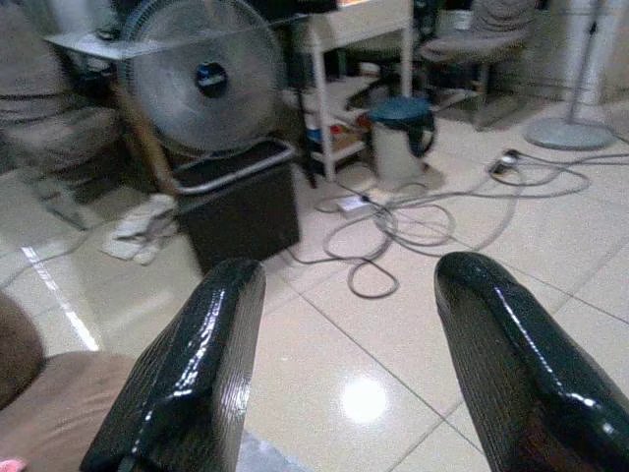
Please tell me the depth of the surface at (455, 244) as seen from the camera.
About 4.4 ft.
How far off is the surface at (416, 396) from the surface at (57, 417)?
Just about 2.3 ft.
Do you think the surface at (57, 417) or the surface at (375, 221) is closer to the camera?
Closer: the surface at (57, 417)
